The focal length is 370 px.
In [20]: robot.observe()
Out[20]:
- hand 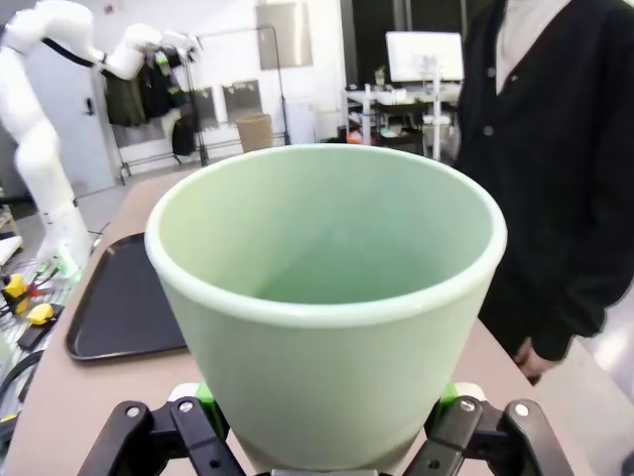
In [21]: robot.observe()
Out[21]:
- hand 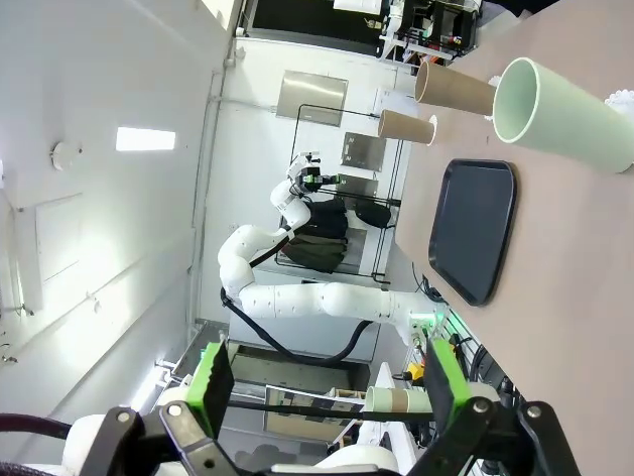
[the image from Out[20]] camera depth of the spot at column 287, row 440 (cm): 8
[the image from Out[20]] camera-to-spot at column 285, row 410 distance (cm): 7
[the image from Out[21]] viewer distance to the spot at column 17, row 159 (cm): 139
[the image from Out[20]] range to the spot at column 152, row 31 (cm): 89
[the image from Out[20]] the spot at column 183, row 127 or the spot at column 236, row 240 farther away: spot at column 183, row 127
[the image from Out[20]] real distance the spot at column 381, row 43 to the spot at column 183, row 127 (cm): 254
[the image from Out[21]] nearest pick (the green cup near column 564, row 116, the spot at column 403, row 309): green cup near column 564, row 116
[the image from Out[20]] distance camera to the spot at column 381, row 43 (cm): 396
